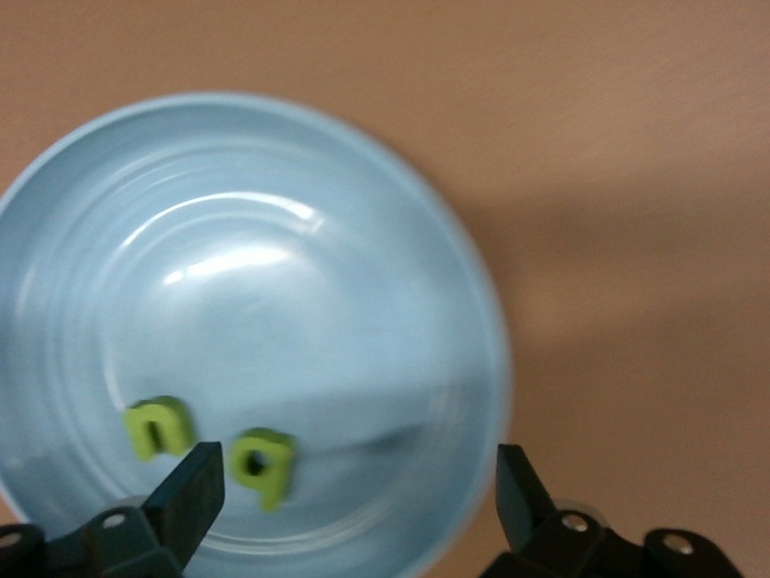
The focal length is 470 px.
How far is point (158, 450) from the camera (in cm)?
18.8
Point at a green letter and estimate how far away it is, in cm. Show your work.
Pixel: (159, 424)
Opposite edges: (129, 435), (191, 420)
Span in the image = √((191 - 129)² + (435 - 420)²) = 64 px
Real span ≈ 2.5 cm
Depth = focal length · real span / span in the image = 470 · 2.5 / 64 = 18.4 cm
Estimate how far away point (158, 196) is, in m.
0.175
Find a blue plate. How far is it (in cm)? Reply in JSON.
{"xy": [225, 253], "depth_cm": 17.9}
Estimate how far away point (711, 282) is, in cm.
17.7
